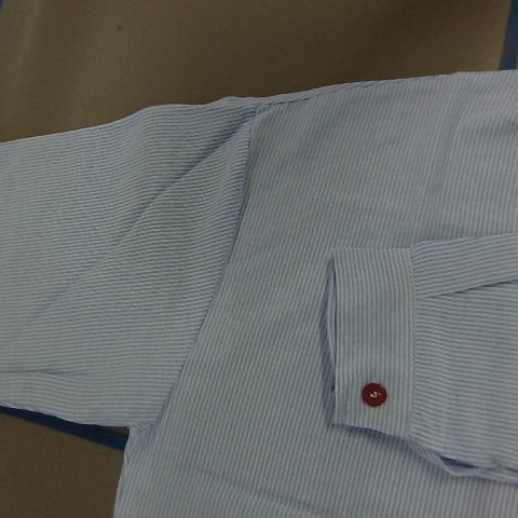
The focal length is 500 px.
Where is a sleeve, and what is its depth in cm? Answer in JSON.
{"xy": [73, 248], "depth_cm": 33.9}
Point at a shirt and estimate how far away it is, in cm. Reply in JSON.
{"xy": [328, 294], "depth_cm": 28.6}
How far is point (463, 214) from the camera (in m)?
0.277
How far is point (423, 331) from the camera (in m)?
0.266
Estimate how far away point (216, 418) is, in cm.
28.5
